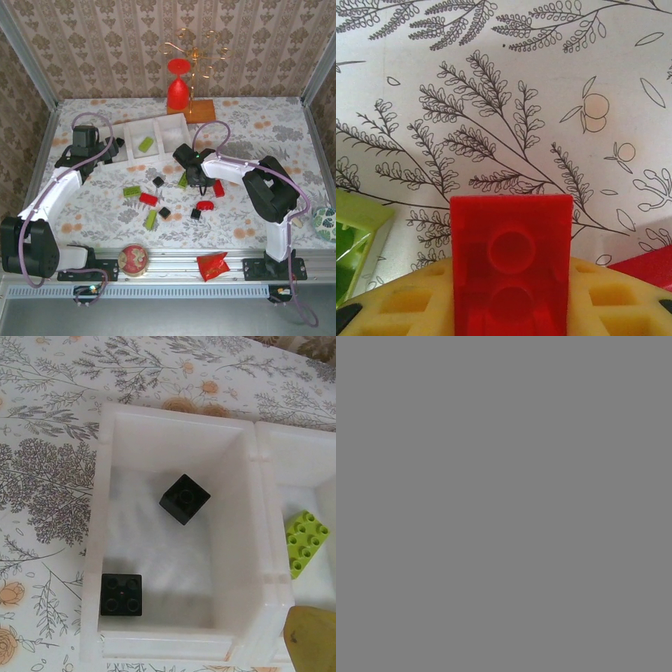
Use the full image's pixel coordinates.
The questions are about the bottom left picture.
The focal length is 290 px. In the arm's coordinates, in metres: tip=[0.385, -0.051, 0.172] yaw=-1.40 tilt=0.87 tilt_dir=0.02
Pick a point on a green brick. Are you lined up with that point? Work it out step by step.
Green brick: at (305, 542)
Going straight down, the gripper lands at: (110, 633)
Offset right in the image ≈ 0.177 m
Offset up in the image ≈ 0.074 m
Image right, in the arm's axes = (cos(yaw), sin(yaw)) = (cos(-1.40), sin(-1.40)) = (0.170, -0.985)
Image up, in the arm's axes = (-sin(yaw), cos(yaw)) = (0.985, 0.170)
Move = offset right × image right + offset up × image up = 0.177 × (0.170, -0.985) + 0.074 × (0.985, 0.170) = (0.103, -0.162) m
Target = tip + move = (0.385, -0.051) + (0.103, -0.162) = (0.488, -0.213) m
Distance to move = √(0.103² + (-0.162)²) = 0.192 m
Lined up (within 0.02 m)? 0.192 ≥ 0.02, so no
